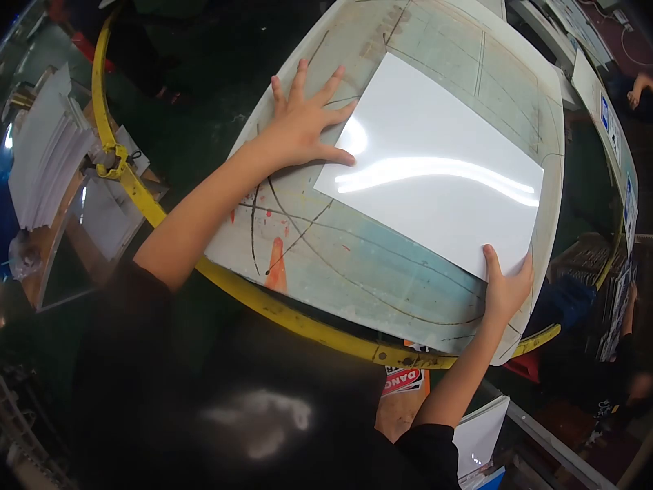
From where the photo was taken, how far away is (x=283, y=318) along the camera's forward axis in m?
0.456

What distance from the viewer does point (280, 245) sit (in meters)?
0.307

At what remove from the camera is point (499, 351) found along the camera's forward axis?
355 millimetres

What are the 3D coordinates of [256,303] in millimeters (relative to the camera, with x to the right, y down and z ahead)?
(-134, 111, 454)

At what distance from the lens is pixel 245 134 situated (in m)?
0.294

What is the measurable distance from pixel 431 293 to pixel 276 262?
0.220 meters

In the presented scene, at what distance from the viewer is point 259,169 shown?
0.788 ft

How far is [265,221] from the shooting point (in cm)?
30.4

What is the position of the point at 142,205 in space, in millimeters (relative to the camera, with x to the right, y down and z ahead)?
(-381, -85, 413)

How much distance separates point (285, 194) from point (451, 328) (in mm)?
324

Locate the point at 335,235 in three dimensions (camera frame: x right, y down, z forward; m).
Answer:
(0.011, -0.011, 0.314)

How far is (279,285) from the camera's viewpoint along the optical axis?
12.19 inches

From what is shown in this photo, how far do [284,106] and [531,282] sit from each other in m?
0.429

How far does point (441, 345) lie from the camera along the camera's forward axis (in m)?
0.353

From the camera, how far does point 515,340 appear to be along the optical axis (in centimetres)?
35.9
